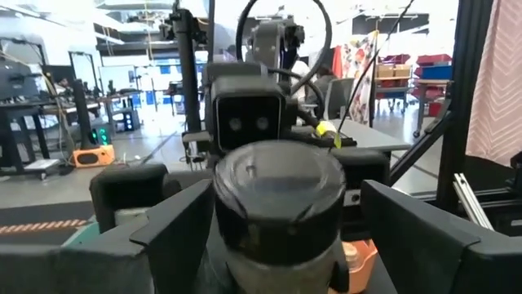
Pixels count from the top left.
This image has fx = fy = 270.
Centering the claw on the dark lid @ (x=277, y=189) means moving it 0.005 metres left and 0.013 metres up.
